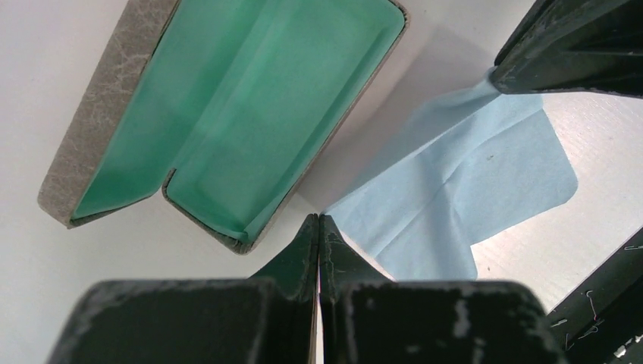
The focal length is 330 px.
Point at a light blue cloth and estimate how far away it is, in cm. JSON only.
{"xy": [472, 171], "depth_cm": 18.2}
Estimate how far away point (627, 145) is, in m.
0.170
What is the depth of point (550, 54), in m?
0.096
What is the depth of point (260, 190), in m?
0.200
